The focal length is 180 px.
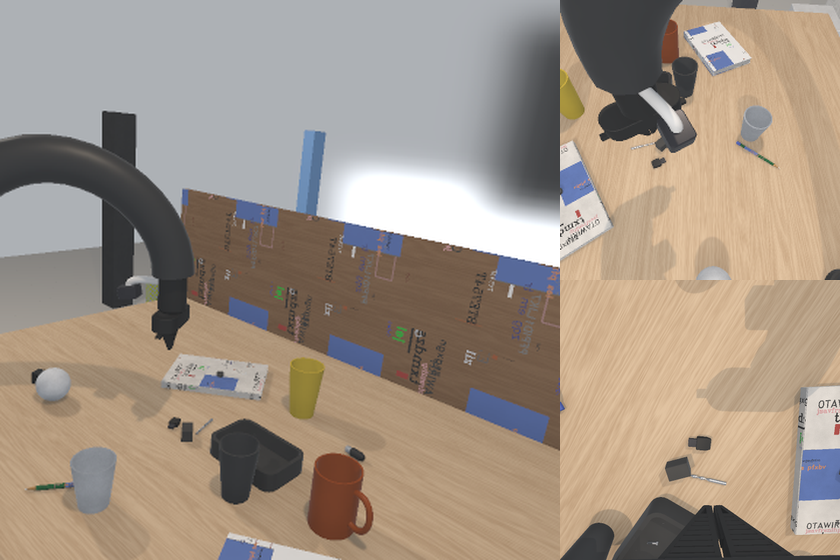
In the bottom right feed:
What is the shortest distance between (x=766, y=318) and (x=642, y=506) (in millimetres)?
324

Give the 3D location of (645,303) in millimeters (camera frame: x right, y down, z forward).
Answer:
(-68, -147, 226)

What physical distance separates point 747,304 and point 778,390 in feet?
0.389

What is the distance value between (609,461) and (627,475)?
34 millimetres

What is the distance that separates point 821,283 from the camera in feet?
0.763

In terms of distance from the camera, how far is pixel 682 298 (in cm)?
22.8

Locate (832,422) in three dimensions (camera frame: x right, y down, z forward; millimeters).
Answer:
(178, 4, 256)

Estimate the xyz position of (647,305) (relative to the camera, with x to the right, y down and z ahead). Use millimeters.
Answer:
(-66, -145, 227)

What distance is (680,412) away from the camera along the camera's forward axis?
0.258 m

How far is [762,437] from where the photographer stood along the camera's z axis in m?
0.271

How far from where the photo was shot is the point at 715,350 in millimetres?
243

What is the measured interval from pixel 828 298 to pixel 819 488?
0.256 metres

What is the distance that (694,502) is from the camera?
0.289m

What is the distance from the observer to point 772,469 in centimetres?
28.3

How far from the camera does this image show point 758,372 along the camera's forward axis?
0.825 feet

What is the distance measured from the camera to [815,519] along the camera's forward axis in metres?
0.288

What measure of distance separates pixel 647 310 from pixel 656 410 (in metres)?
0.129
